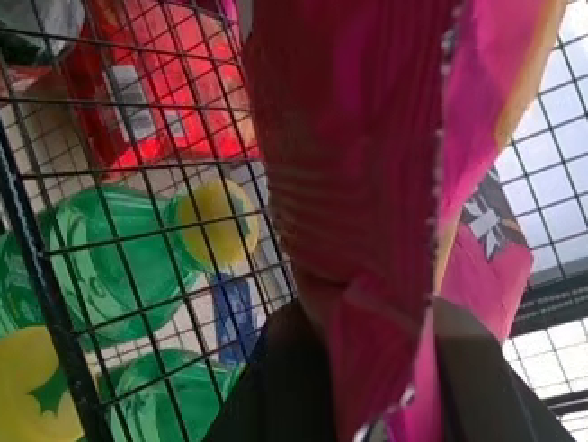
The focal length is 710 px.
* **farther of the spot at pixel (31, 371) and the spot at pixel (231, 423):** the spot at pixel (31, 371)
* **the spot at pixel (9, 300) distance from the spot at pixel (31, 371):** 116 mm
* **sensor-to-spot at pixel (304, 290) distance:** 73 mm
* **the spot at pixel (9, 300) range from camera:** 269 mm
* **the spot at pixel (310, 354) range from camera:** 73 mm
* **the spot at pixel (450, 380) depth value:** 71 mm
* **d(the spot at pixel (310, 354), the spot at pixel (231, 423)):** 11 mm
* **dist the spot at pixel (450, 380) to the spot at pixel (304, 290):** 17 mm
